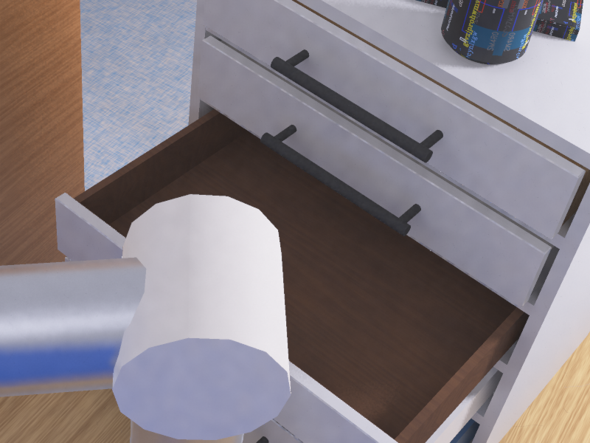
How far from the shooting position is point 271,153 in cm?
111.2

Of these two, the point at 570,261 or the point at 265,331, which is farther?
the point at 570,261

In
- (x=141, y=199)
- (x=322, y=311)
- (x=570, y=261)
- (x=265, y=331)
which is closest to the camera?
(x=265, y=331)

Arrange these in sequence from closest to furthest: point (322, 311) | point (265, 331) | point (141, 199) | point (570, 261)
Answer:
1. point (265, 331)
2. point (570, 261)
3. point (322, 311)
4. point (141, 199)

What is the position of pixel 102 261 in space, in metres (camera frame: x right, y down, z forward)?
(-0.115, 0.024, 0.617)

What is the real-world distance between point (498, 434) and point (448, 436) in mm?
130

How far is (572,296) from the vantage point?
955mm

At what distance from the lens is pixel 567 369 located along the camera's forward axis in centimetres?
120.1

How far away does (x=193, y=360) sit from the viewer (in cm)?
57.3

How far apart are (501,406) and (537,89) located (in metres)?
0.33

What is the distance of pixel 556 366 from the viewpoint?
1157 mm

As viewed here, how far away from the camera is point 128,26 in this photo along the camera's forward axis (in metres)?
2.59

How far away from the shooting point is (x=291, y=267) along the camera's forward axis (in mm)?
1000

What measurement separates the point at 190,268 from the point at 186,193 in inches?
18.34

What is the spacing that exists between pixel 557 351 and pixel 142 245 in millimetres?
601

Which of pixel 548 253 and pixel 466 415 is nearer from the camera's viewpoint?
pixel 548 253

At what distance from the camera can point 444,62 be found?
0.83 metres

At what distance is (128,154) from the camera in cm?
226.4

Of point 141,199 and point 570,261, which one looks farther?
point 141,199

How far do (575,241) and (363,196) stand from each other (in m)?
0.18

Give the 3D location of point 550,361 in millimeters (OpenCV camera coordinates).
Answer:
(269, 147, 1089)

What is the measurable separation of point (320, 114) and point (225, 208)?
31.7cm

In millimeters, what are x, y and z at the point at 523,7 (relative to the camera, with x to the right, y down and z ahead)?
(175, -164, 795)
